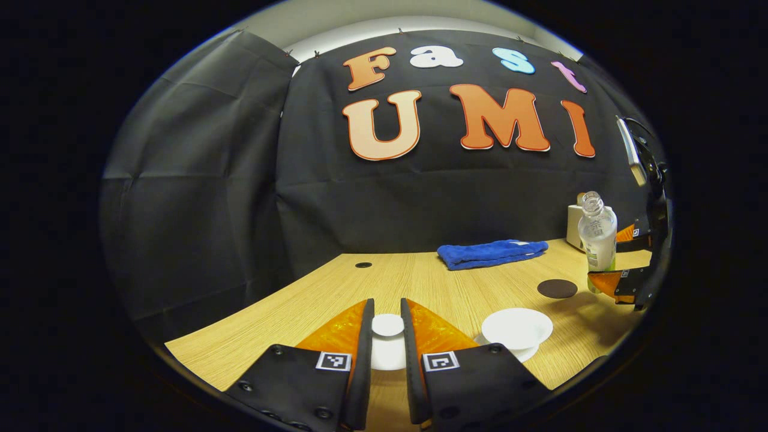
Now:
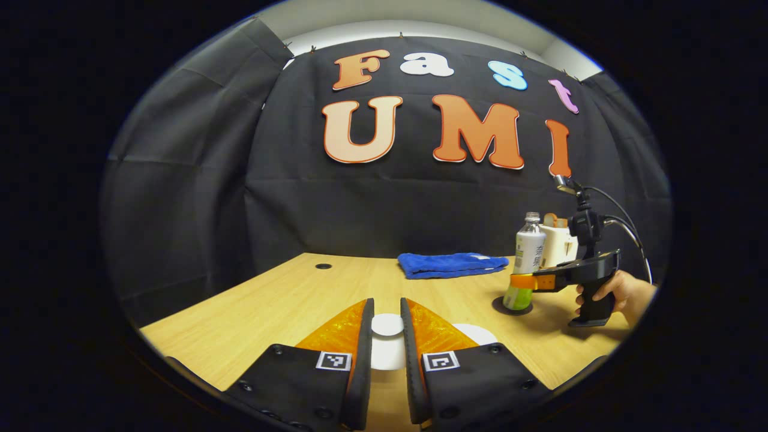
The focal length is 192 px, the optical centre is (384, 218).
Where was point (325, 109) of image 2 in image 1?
[345, 110]
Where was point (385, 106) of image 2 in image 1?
[405, 101]
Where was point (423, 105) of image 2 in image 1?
[442, 97]
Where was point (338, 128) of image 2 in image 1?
[362, 127]
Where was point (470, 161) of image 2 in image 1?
[498, 146]
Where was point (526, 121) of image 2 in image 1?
[543, 103]
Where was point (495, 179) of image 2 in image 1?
[525, 162]
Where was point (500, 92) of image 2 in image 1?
[511, 77]
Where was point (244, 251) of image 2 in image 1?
[282, 256]
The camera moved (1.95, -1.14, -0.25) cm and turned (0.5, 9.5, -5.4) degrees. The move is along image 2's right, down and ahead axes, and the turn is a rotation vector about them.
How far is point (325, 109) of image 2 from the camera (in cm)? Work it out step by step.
In image 1: (345, 110)
Lens distortion: too large to triangulate
Estimated depth ~ 63.6 cm
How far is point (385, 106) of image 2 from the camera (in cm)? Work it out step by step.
In image 1: (405, 101)
Lens distortion: too large to triangulate
Estimated depth ~ 61.2 cm
